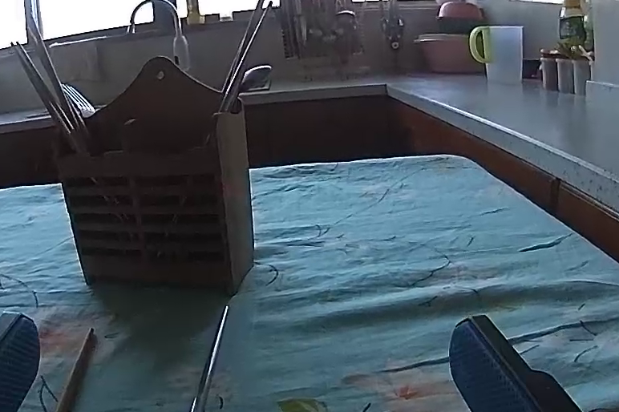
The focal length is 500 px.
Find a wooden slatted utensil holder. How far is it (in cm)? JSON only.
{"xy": [157, 203], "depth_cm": 37.8}
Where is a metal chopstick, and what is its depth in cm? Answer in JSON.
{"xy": [206, 377], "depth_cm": 27.2}
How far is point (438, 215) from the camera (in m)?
0.488
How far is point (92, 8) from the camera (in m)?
2.121
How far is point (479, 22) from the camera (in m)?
1.623
